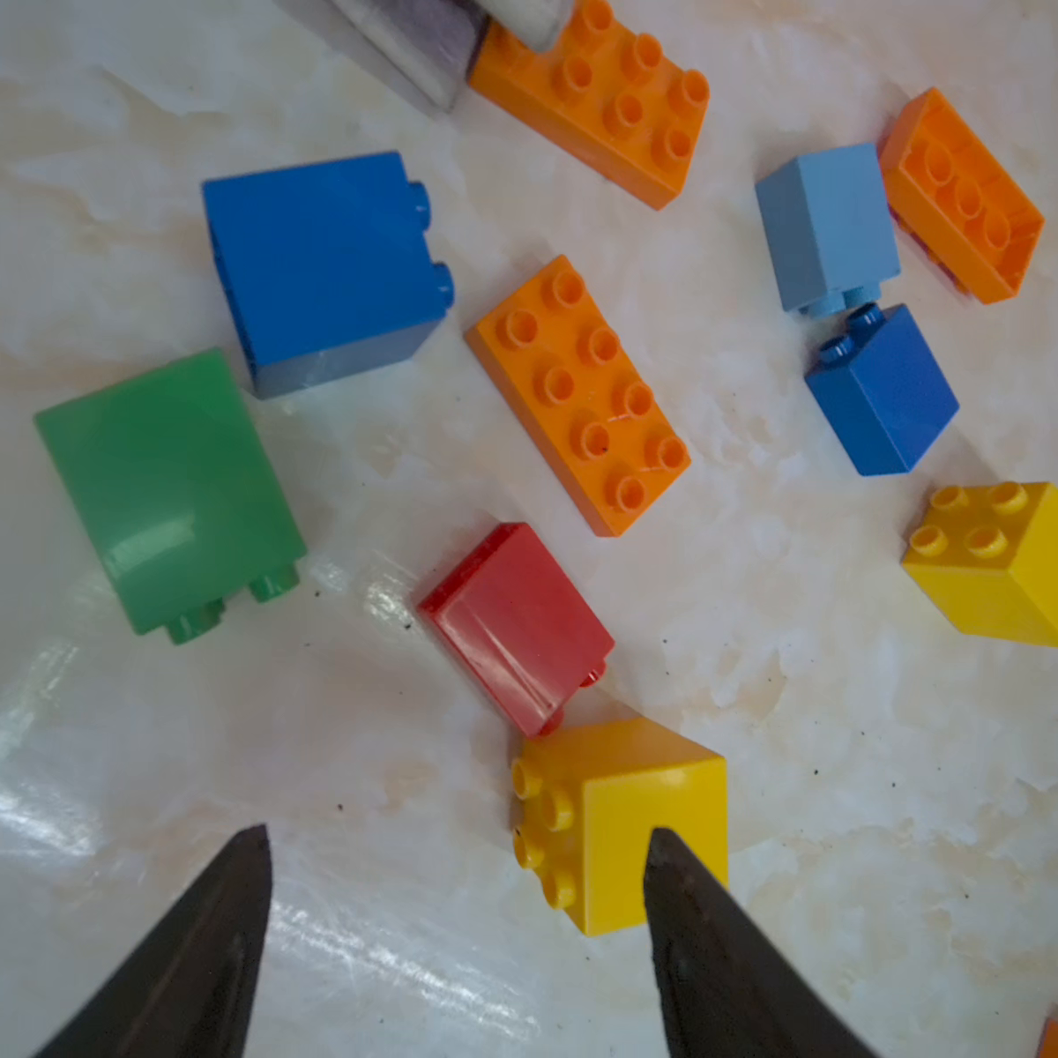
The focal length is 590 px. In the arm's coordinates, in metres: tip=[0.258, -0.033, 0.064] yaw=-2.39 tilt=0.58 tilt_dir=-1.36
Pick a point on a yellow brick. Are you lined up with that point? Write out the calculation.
Yellow brick: at (613, 780)
Where the gripper would land: (387, 738)
Error right in the picture ≈ 0.046 m
Error up in the picture ≈ -0.005 m
Picture right, in the arm's axes = (cos(yaw), sin(yaw)) = (cos(-2.39), sin(-2.39)) = (-0.731, -0.683)
Picture up, in the arm's axes = (-sin(yaw), cos(yaw)) = (0.683, -0.731)
Move = error right × picture right + error up × picture up = 0.046 × (-0.731, -0.683) + (-0.005) × (0.683, -0.731) = (-0.037, -0.028) m
Goal = tip + move = (0.258, -0.033) + (-0.037, -0.028) = (0.221, -0.061) m
Distance to move = √((-0.037)² + (-0.028)²) = 0.046 m
Lined up (within 0.02 m)? 0.046 ≥ 0.02, so no
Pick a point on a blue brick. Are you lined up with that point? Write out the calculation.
Blue brick: at (337, 288)
Where the gripper would land: (387, 738)
Error right in the picture ≈ -0.016 m
Error up in the picture ≈ 0.091 m
Picture right, in the arm's axes = (cos(yaw), sin(yaw)) = (cos(-2.39), sin(-2.39)) = (-0.731, -0.683)
Picture up, in the arm's axes = (-sin(yaw), cos(yaw)) = (0.683, -0.731)
Move = error right × picture right + error up × picture up = -0.016 × (-0.731, -0.683) + 0.091 × (0.683, -0.731) = (0.074, -0.056) m
Goal = tip + move = (0.258, -0.033) + (0.074, -0.056) = (0.332, -0.089) m
Distance to move = √(0.074² + (-0.056)²) = 0.093 m
Lined up (within 0.02 m)? 0.093 ≥ 0.02, so no
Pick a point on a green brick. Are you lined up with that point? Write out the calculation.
Green brick: at (154, 446)
Where the gripper would land: (387, 738)
Error right in the picture ≈ -0.047 m
Error up in the picture ≈ 0.062 m
Picture right, in the arm's axes = (cos(yaw), sin(yaw)) = (cos(-2.39), sin(-2.39)) = (-0.731, -0.683)
Picture up, in the arm's axes = (-sin(yaw), cos(yaw)) = (0.683, -0.731)
Move = error right × picture right + error up × picture up = -0.047 × (-0.731, -0.683) + 0.062 × (0.683, -0.731) = (0.077, -0.013) m
Goal = tip + move = (0.258, -0.033) + (0.077, -0.013) = (0.335, -0.046) m
Distance to move = √(0.077² + (-0.013)²) = 0.078 m
Lined up (within 0.02 m)? 0.078 ≥ 0.02, so no
